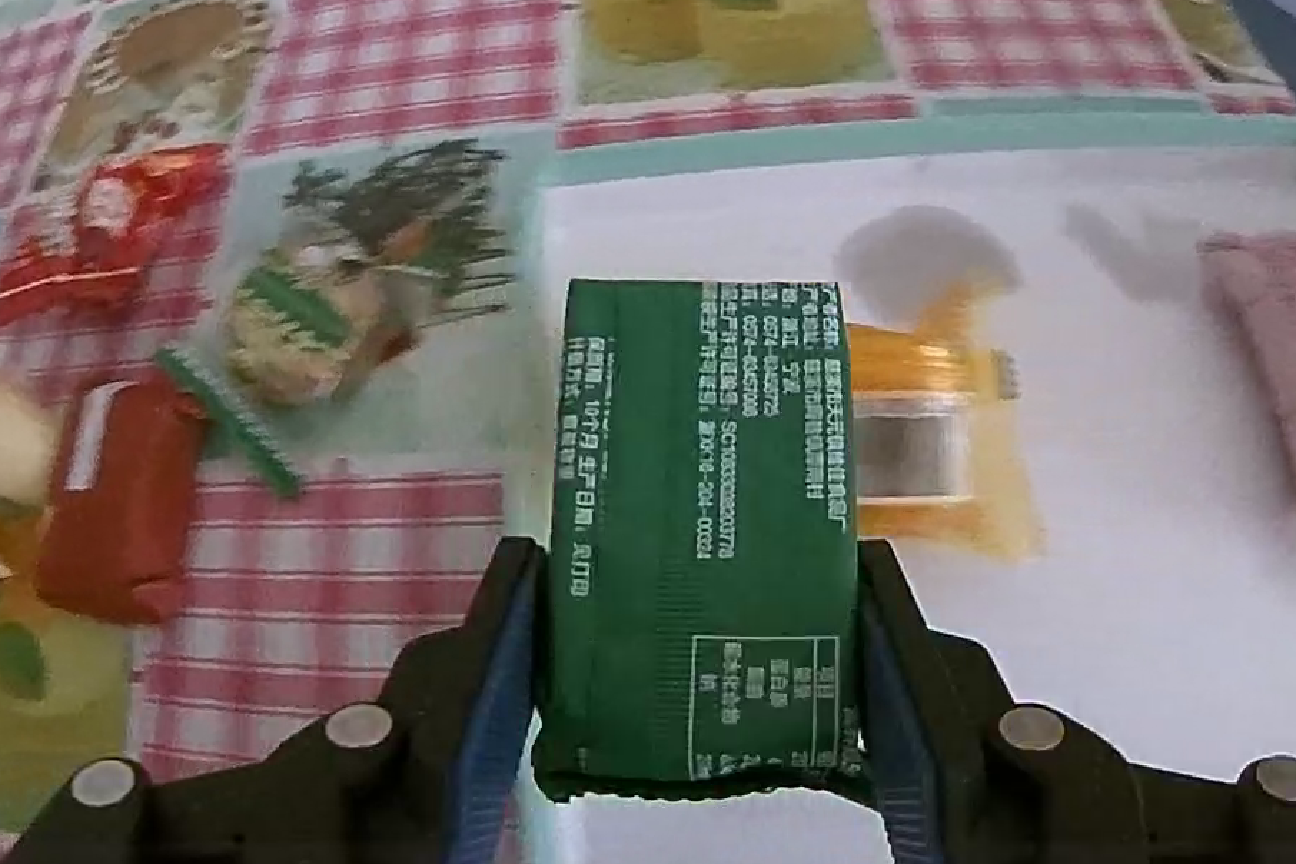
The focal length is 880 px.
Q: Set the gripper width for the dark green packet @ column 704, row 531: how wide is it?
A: around 39 mm
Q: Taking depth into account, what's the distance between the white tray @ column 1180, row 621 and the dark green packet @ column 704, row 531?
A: around 166 mm
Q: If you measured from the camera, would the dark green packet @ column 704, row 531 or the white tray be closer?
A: the dark green packet
